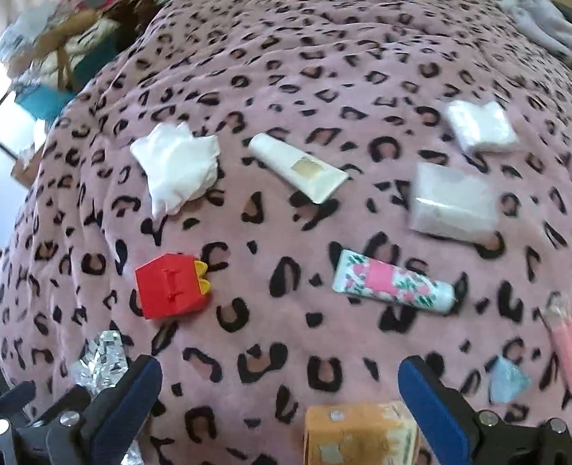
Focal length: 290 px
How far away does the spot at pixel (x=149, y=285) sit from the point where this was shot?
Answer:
Roughly 23.2 centimeters.
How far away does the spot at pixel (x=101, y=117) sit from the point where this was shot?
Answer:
Roughly 40.3 centimeters.
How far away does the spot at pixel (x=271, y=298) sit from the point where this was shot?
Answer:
Roughly 24.6 centimeters.
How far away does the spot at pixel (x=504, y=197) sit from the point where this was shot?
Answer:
Roughly 24.4 centimeters.
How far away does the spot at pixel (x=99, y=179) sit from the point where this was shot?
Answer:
Roughly 32.6 centimeters.
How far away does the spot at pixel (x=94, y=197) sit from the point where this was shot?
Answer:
Roughly 31.7 centimeters.
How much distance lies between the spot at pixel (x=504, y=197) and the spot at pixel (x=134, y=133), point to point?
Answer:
Roughly 47.2 centimeters.
